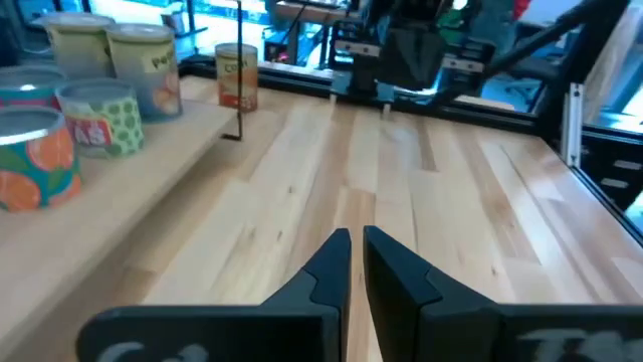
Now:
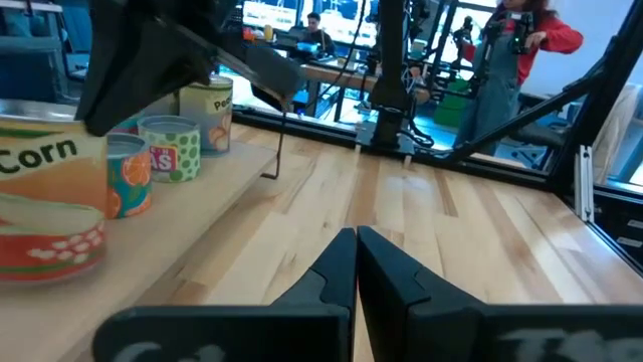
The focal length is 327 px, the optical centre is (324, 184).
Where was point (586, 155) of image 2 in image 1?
[576, 94]
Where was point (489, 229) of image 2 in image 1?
[468, 183]
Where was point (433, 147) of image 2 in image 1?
[416, 91]
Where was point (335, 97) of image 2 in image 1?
[319, 35]
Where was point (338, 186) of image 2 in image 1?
[308, 144]
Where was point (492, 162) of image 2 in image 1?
[478, 105]
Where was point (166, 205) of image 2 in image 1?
[100, 187]
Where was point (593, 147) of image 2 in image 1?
[586, 82]
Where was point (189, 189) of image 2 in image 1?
[129, 164]
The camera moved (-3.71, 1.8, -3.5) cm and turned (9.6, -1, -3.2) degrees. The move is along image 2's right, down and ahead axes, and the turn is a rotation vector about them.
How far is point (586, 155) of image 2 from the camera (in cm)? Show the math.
Same point in image 1: (576, 94)
Lens distortion: small
With the camera's turn undone = (576, 94) rotated by (-9.6, 1, 3.2) degrees = (581, 164)
Parallax in y = 164 − 155 = 9 px, too small to triangulate
Depth by eye ≈ 61.6 cm
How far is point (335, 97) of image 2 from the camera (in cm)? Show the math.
Same point in image 1: (319, 35)
Lens distortion: small
With the camera's turn undone = (319, 35) rotated by (-9.6, 1, 3.2) degrees = (331, 97)
Parallax in x = 331 − 335 = -4 px, too small to triangulate
Depth by eye ≈ 274.3 cm
